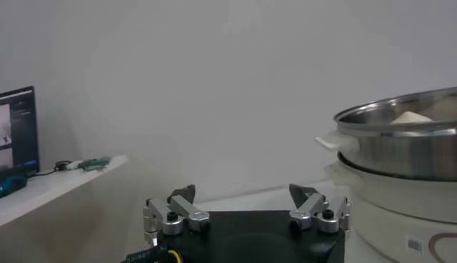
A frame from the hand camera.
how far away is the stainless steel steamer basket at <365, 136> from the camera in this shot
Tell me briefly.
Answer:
The camera is 327 mm from the stainless steel steamer basket at <365, 136>.
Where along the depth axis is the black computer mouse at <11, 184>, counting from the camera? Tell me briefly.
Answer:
Close to 459 mm.
